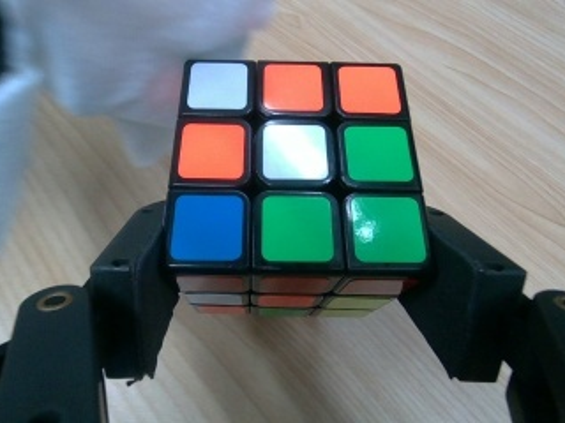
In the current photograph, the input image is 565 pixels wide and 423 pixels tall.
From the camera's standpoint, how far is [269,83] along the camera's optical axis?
3.39 inches

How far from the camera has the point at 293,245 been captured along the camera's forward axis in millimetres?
70

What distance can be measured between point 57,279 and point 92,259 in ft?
0.054

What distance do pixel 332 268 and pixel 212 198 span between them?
26 mm

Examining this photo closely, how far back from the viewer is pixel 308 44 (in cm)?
24.9

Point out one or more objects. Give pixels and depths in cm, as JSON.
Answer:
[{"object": "scrambled puzzle cube", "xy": [297, 163], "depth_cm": 7.7}]

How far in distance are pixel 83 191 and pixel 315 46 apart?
0.166m

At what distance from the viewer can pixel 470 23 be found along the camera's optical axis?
0.271 m

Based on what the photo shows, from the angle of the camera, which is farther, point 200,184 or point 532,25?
point 532,25

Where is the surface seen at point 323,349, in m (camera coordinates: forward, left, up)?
(0.156, -0.016, -0.056)

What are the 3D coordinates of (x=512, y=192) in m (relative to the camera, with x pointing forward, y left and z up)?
(0.203, -0.115, 0.009)

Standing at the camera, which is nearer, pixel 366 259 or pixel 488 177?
pixel 366 259

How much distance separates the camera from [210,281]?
0.073m

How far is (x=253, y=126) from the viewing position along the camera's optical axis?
0.083 m

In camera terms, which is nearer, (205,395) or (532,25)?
(205,395)

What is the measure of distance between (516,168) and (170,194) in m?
0.200

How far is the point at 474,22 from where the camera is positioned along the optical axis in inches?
10.75

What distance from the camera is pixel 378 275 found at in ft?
0.231
